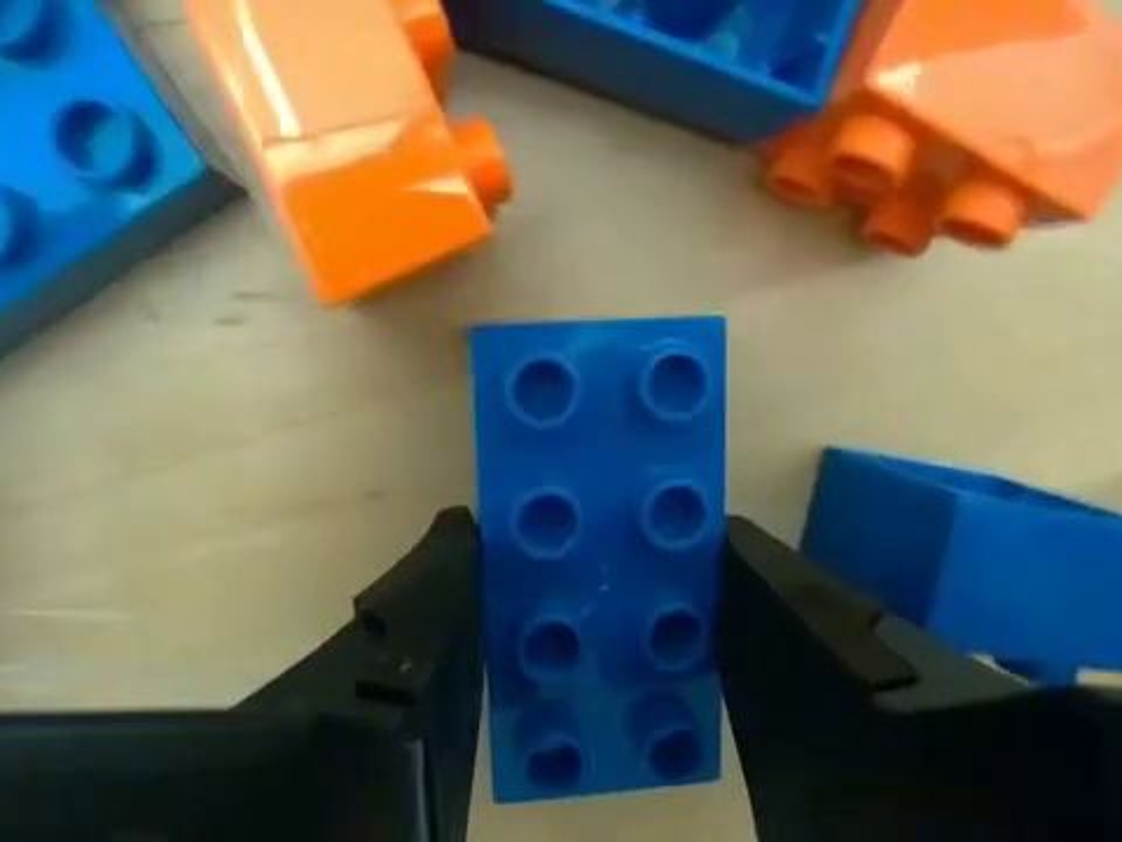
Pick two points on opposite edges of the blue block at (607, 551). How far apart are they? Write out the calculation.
Real span ~ 6.1 cm
Opposite edges: (596, 320), (619, 790)
Span in pixels = sqrt((619 - 596)**2 + (790 - 320)**2) = 471 px
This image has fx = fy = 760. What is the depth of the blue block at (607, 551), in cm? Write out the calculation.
Depth = focal length * real span / span in pixels = 760 * 6.1 / 471 = 9.8 cm
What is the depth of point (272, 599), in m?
0.11
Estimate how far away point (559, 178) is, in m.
0.11
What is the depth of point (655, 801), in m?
0.12
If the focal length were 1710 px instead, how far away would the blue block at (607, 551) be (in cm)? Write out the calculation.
Depth = focal length * real span / span in pixels = 1710 * 6.1 / 471 = 22.1 cm
